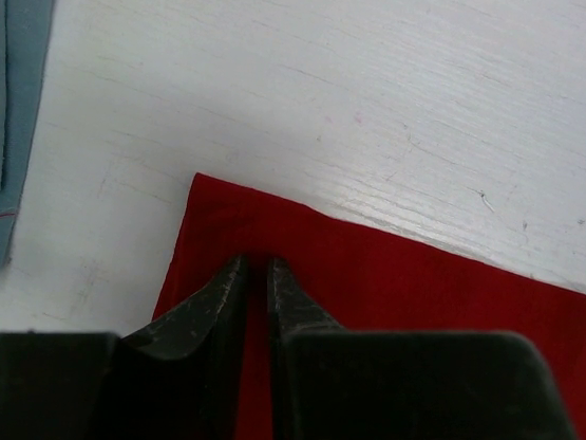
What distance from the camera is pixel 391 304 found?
153 millimetres

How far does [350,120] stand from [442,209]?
47 mm

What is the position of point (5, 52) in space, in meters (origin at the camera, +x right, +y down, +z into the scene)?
(-0.099, -0.058, 0.137)

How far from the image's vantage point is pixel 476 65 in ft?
0.50

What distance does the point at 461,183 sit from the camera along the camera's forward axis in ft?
0.51

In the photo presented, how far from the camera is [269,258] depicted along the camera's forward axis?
5.98 inches

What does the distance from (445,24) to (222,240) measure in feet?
0.37

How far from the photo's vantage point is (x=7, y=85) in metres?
0.14

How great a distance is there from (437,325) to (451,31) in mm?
107

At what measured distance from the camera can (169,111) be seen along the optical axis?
15.2cm

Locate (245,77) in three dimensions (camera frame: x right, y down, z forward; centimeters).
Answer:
(-1.8, -5.2, 15.2)

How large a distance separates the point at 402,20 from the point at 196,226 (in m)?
0.11

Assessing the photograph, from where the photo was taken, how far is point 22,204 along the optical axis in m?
0.15

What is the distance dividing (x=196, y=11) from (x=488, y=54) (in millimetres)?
108

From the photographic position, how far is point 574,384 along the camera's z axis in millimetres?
154

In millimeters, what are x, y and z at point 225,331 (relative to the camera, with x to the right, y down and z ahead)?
(-15, 25, 92)

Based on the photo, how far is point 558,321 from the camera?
0.506ft

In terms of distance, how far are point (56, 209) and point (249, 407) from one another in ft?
0.34
